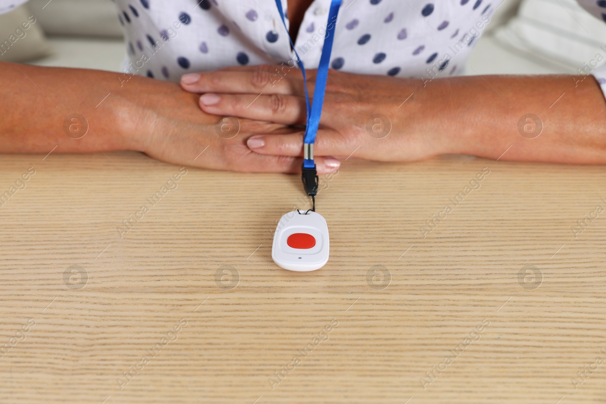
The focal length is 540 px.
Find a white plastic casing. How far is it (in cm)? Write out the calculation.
Location: (301, 254)
Endpoints: (292, 270), (310, 211)
Apparent span = sqrt((310 - 292)^2 + (270 - 211)^2) = 62 px
Actual span ≈ 4.3 cm
Distance = focal length * actual span / apparent span = 540 * 4.3 / 62 = 37.5 cm
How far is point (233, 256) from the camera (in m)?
0.385
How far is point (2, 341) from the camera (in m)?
0.342
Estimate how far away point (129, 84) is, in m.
0.474
